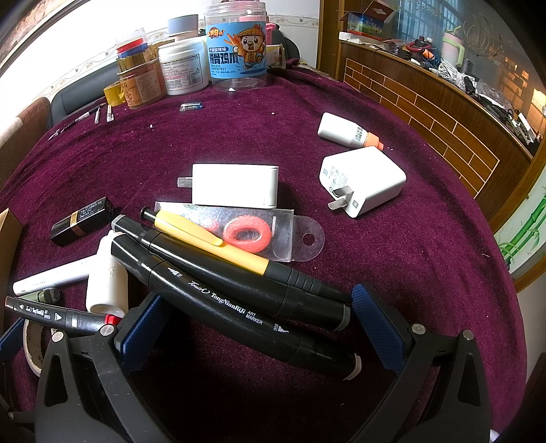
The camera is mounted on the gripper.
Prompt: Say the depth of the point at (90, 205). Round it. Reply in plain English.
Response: Estimated at 5 in.

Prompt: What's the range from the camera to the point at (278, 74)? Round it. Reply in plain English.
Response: Its depth is about 12 in.

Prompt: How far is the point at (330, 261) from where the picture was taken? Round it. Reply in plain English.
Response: 5 in, roughly.

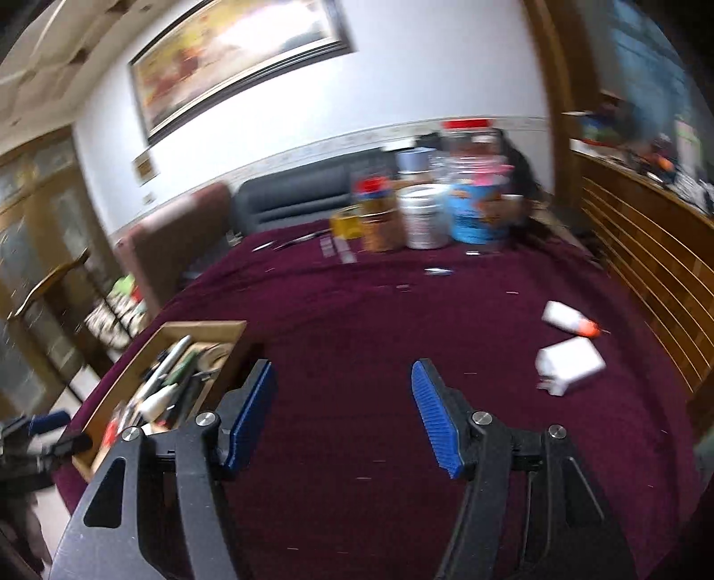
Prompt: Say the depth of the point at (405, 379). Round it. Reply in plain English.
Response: Estimated at 11 in.

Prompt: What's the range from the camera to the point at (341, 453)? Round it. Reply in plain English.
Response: Its depth is about 9 in.

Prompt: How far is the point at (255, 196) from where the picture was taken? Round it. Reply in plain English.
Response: 64 in, roughly.

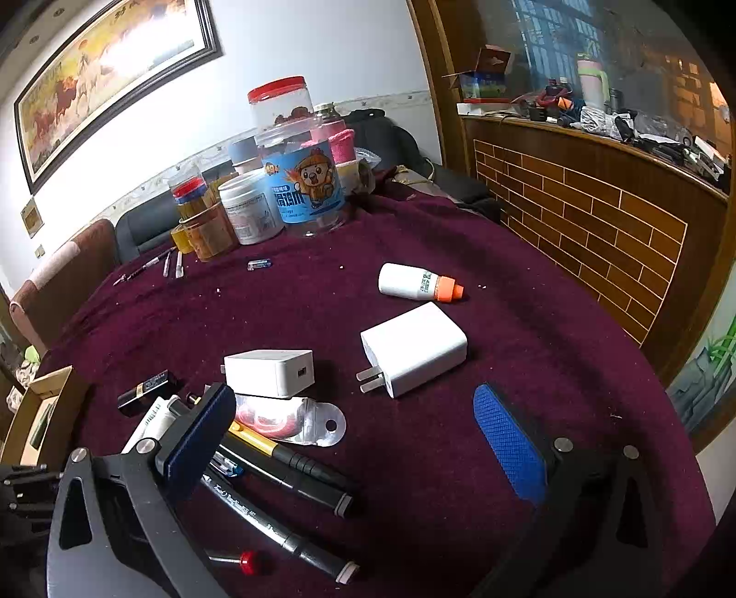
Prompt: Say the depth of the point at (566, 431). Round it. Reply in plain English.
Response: Estimated at 5 in.

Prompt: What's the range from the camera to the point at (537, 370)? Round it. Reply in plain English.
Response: Its depth is about 6 in.

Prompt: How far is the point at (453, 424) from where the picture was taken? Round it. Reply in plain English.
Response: 6 in, roughly.

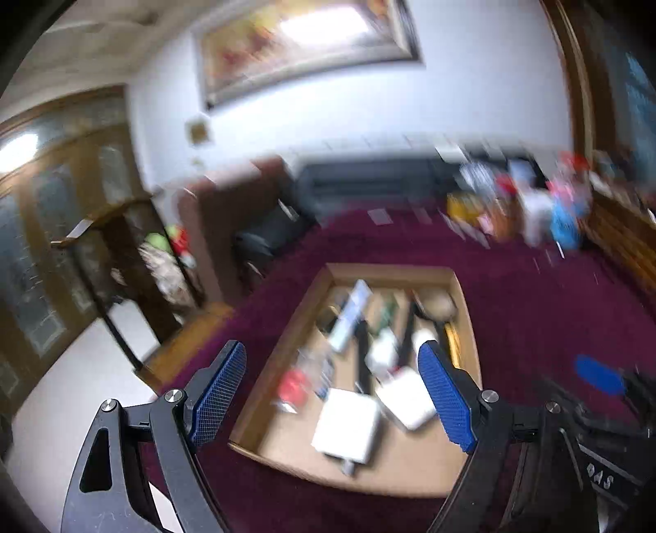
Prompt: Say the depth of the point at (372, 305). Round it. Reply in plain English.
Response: Estimated at 14 in.

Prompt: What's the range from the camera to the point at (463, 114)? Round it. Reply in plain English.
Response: Its depth is about 51 in.

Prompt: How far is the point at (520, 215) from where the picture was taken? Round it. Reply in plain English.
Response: 18 in, roughly.

